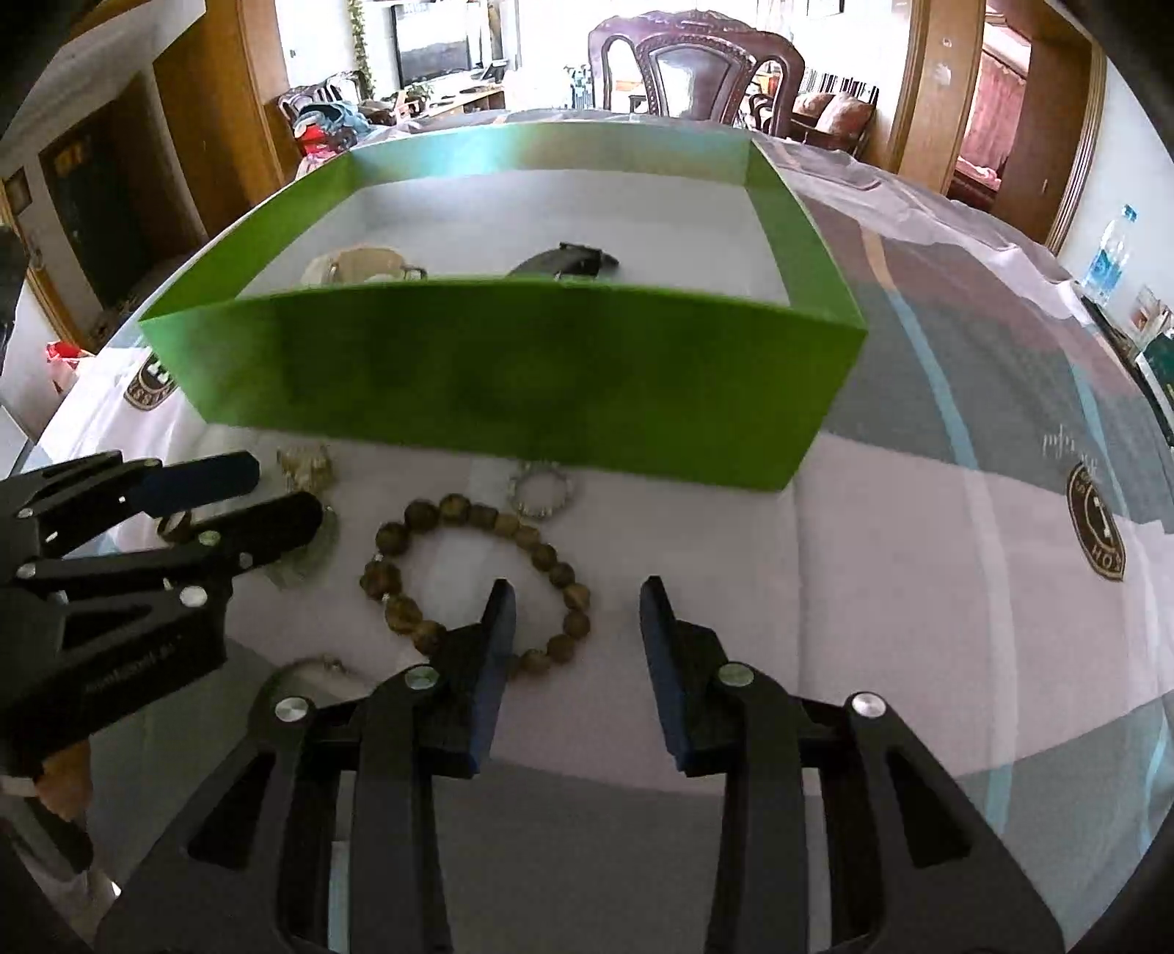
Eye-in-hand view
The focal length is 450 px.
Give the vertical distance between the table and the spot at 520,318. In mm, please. 63
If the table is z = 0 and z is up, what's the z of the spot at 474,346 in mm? 53
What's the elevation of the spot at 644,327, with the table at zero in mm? 64
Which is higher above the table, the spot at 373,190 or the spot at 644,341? spot at 644,341
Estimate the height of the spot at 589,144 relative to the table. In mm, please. 56
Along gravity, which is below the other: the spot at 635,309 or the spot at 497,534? spot at 497,534
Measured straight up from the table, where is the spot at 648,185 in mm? 30
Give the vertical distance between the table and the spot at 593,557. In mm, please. 0
